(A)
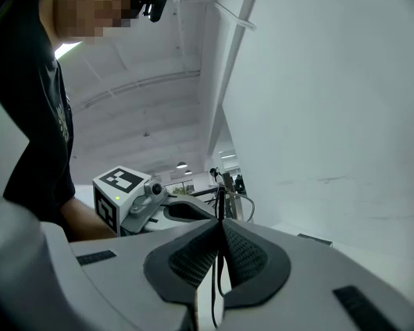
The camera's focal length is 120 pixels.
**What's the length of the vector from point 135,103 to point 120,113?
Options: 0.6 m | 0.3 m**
0.6 m

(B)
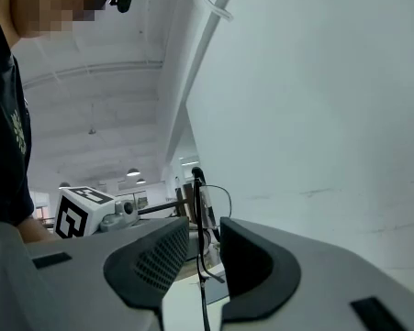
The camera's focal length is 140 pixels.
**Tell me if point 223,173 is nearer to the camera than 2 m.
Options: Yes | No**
Yes

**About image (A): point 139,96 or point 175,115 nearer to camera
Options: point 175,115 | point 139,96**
point 139,96

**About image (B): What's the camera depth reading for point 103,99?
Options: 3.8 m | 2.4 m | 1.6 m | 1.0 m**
2.4 m

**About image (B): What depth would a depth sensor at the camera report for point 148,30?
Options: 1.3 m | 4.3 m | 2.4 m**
1.3 m

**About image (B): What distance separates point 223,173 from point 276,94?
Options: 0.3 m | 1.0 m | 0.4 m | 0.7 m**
0.7 m

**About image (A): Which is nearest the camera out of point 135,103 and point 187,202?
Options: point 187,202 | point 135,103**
point 187,202

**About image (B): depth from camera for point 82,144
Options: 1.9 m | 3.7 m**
3.7 m

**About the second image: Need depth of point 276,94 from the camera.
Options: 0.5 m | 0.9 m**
0.5 m

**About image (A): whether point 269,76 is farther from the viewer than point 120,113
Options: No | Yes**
No

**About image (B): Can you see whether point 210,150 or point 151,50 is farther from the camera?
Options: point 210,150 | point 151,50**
point 151,50

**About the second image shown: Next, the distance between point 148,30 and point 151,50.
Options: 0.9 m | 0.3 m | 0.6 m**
0.3 m

